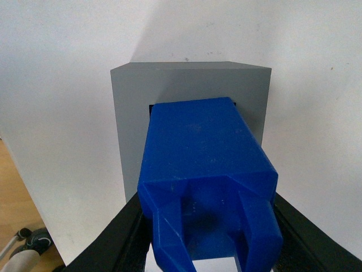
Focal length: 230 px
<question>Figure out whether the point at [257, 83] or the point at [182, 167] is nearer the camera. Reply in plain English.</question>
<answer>The point at [182, 167] is closest.</answer>
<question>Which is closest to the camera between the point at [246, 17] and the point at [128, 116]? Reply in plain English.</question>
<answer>The point at [128, 116] is nearer.</answer>
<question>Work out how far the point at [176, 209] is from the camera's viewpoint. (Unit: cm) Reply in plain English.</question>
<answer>About 6.9 cm.</answer>
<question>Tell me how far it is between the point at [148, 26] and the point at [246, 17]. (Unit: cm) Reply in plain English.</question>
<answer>About 8.3 cm, straight-line.</answer>
